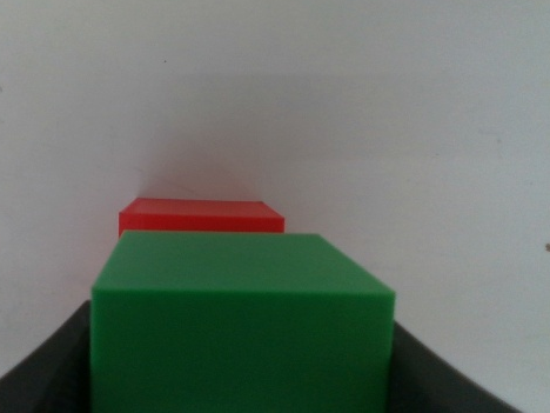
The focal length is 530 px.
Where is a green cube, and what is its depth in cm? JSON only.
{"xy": [241, 318], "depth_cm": 9.7}
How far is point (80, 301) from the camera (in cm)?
20.8
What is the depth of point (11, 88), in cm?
19.7
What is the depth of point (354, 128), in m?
0.204
